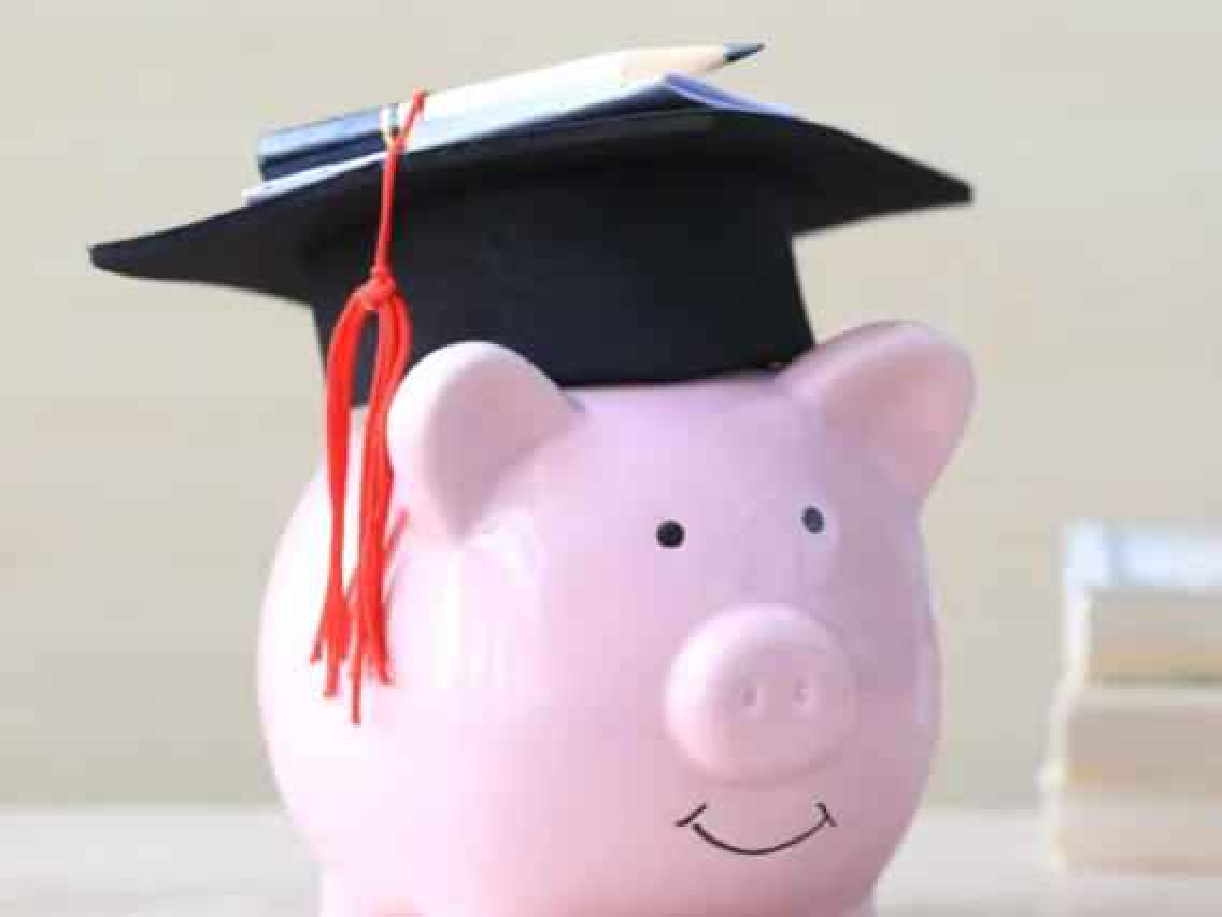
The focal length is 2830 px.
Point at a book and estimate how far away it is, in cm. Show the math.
Location: (528, 117)
Edges: (244, 194), (786, 108)
Apparent size = √((786 - 244)² + (194 - 108)²) = 549 px
True size ≈ 9.0 cm
Depth = focal length × true size / apparent size = 2830 × 9.0 / 549 = 46.4 cm
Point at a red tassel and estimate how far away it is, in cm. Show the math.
Location: (377, 472)
Edges: (356, 722), (416, 93)
Apparent size = √((416 - 356)² + (722 - 93)²) = 632 px
True size ≈ 10.3 cm
Depth = focal length × true size / apparent size = 2830 × 10.3 / 632 = 46.1 cm
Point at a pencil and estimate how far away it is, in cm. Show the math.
Location: (478, 95)
Edges: (259, 156), (758, 44)
Apparent size = √((758 - 259)² + (156 - 44)²) = 511 px
True size ≈ 8.8 cm
Depth = focal length × true size / apparent size = 2830 × 8.8 / 511 = 48.7 cm
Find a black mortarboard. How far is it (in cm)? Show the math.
Location: (543, 270)
Edges: (97, 263), (962, 186)
Apparent size = √((962 - 97)² + (263 - 186)²) = 868 px
True size ≈ 14.4 cm
Depth = focal length × true size / apparent size = 2830 × 14.4 / 868 = 46.9 cm
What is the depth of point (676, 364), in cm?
46.9
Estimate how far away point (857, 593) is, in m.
0.459
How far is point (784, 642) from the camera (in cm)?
44.4
